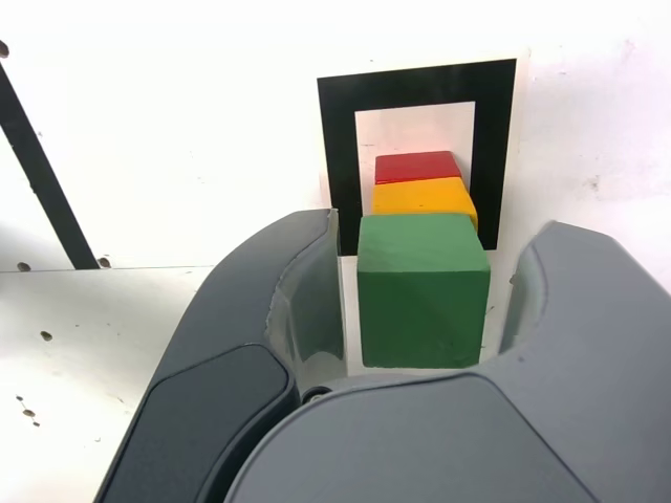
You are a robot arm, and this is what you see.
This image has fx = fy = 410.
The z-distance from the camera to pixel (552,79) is 19.8 cm.
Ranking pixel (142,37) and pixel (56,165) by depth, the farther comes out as pixel (56,165).
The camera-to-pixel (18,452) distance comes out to 42.5 cm.
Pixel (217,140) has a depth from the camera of 23.1 cm.
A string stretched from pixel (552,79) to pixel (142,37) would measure 20.6 cm.
